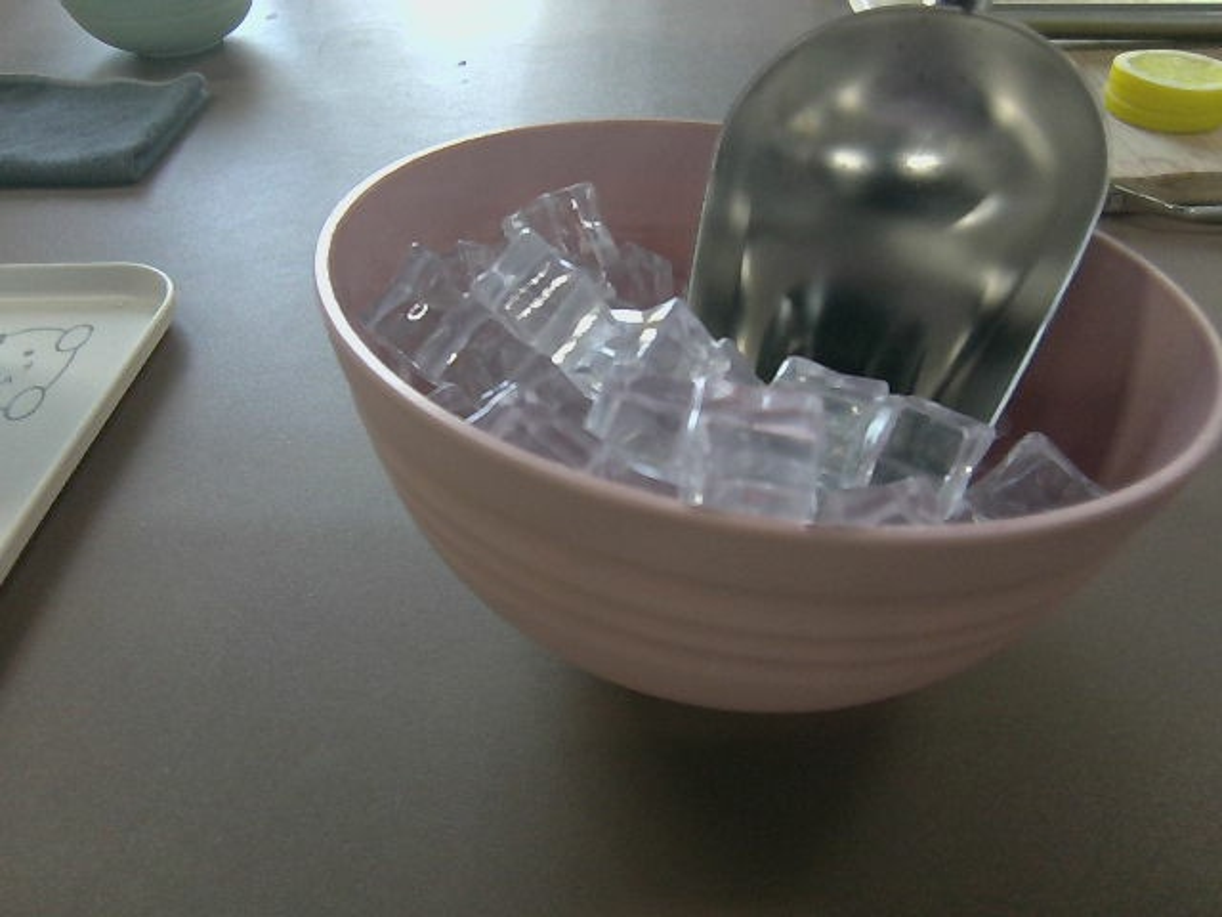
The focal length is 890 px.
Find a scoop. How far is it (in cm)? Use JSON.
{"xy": [909, 176], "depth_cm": 21.1}
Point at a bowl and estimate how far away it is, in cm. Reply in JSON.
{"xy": [142, 37], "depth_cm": 58.4}
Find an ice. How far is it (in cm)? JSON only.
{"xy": [1033, 467], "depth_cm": 19.5}
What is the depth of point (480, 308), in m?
0.23
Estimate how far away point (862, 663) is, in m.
0.15
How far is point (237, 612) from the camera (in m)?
0.26
